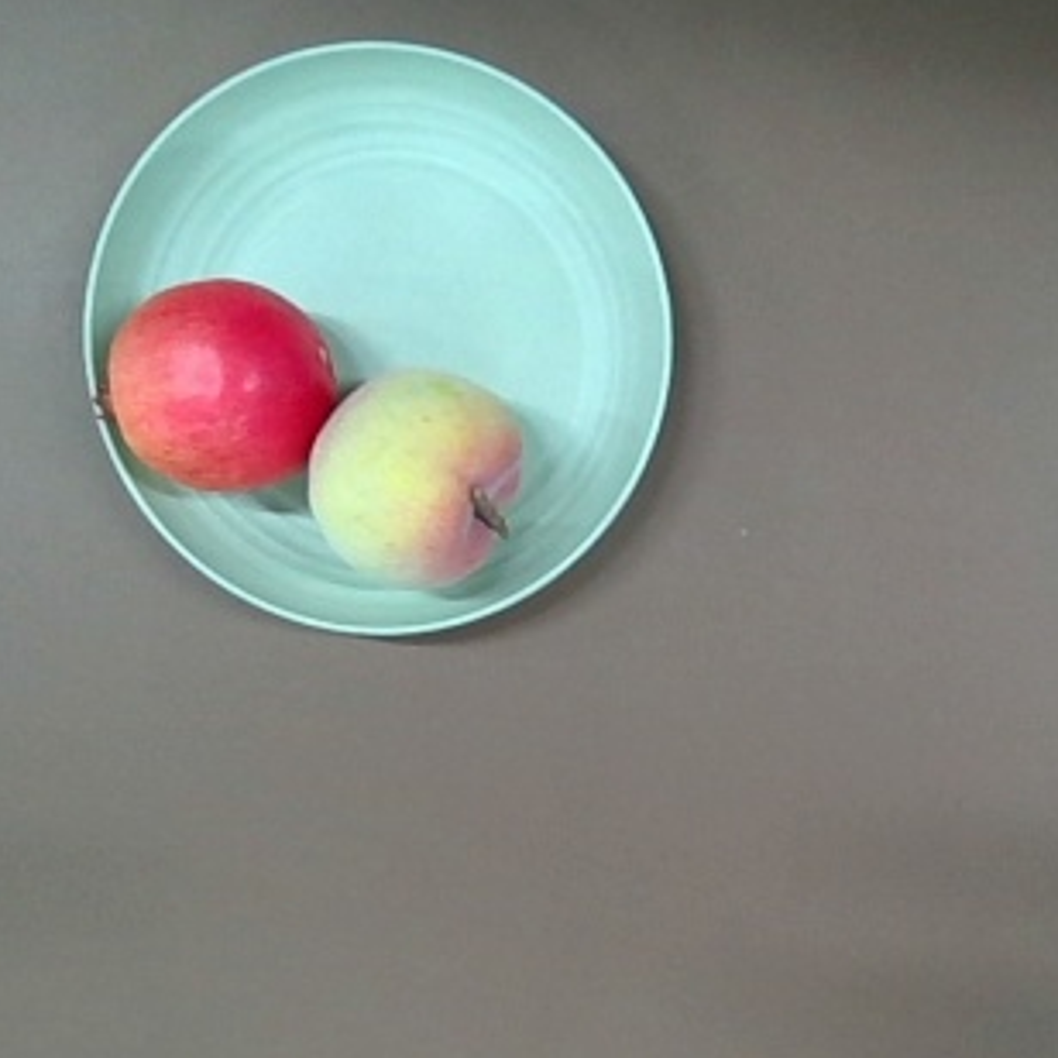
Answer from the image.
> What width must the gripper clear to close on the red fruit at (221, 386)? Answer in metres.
0.075
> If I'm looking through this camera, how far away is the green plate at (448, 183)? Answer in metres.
0.528
